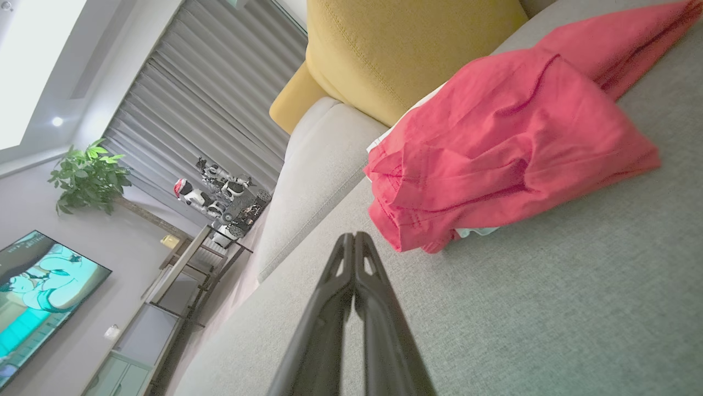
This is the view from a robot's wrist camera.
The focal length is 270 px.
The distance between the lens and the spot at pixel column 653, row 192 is 136 millimeters.
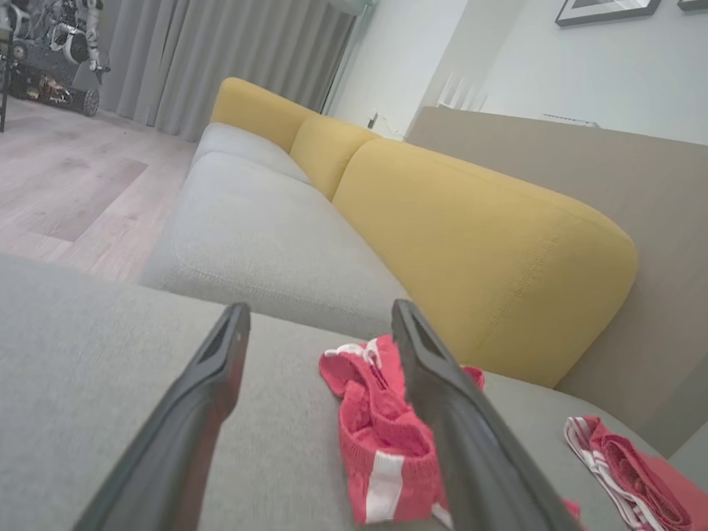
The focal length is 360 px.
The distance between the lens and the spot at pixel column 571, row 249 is 689 millimeters.
